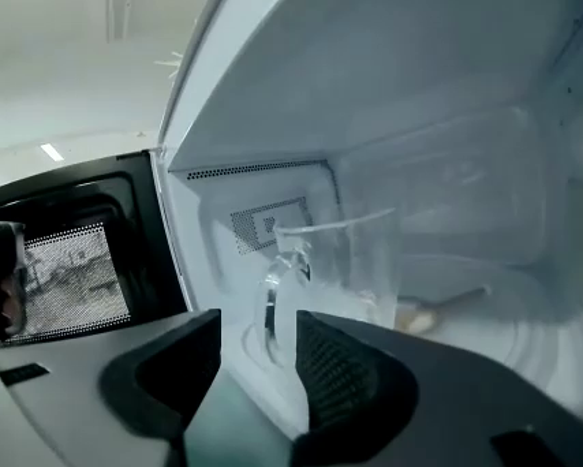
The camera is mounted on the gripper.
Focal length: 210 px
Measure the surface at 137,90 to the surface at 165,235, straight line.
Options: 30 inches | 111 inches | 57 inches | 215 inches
111 inches
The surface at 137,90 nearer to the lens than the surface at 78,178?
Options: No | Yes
No
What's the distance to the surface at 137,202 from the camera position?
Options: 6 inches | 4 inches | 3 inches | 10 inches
6 inches
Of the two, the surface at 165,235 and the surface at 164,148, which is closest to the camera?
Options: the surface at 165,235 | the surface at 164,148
the surface at 164,148
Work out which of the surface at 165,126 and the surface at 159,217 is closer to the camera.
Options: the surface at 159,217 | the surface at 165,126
the surface at 165,126
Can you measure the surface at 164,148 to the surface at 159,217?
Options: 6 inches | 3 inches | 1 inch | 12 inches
3 inches
